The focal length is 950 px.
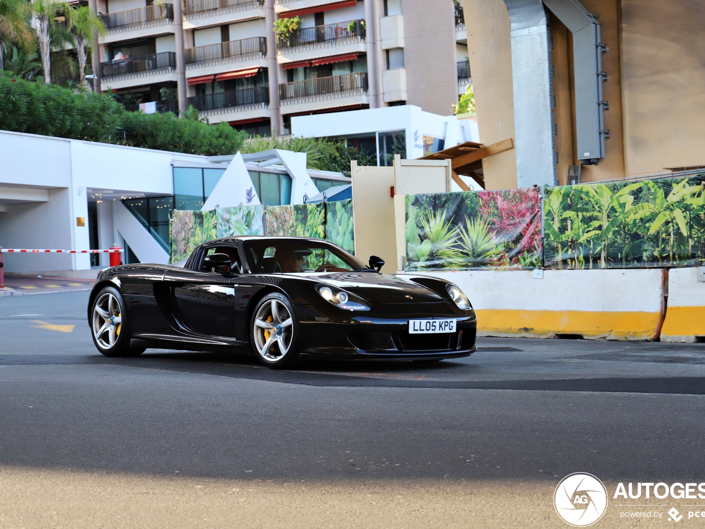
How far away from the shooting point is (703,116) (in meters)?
16.6

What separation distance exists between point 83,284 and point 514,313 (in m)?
21.1

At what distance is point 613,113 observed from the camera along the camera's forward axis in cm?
1734

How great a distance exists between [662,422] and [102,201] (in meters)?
36.5

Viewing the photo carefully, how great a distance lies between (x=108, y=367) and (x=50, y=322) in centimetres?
696

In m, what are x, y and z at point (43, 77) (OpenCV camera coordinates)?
(-17.32, -10.51, 53.11)

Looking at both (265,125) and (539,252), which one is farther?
(265,125)

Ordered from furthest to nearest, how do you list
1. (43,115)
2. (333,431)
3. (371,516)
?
1. (43,115)
2. (333,431)
3. (371,516)

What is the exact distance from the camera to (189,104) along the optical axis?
59734mm

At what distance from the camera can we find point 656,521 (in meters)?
3.29

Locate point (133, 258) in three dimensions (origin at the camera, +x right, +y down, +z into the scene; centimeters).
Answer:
(-928, -25, 4017)

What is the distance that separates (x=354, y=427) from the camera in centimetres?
505

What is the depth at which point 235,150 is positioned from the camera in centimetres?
4634

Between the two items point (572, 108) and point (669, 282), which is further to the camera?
point (572, 108)

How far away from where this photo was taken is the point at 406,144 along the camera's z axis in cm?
4858

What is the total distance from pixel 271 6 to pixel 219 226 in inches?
1721

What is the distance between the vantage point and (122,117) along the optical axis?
133ft

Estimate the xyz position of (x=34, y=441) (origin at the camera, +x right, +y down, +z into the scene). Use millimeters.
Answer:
(-1630, 907, 4851)

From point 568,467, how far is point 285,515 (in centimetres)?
131

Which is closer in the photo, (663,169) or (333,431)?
(333,431)

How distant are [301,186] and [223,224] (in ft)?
75.6

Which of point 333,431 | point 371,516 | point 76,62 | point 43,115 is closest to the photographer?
point 371,516

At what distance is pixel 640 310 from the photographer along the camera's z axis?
400 inches
